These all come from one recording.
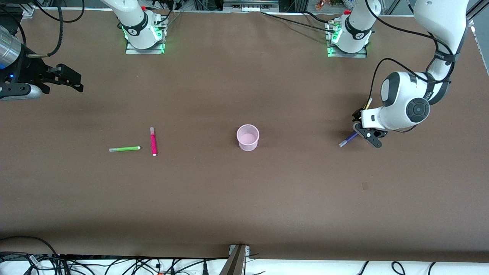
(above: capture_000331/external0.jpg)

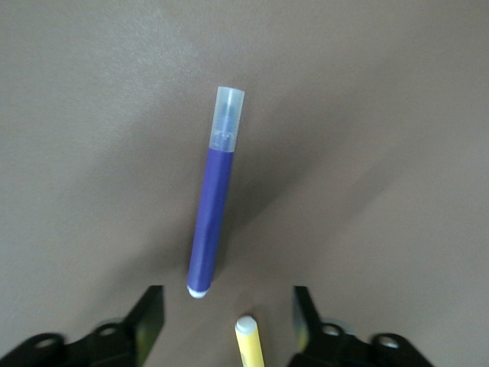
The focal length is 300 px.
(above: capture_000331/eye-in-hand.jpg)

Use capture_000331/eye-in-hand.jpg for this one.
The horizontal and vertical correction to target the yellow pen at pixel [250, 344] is 13 millimeters to the right and 54 millimeters down.
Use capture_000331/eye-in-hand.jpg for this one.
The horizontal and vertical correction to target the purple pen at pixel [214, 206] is 9 millimeters to the left and 49 millimeters up.
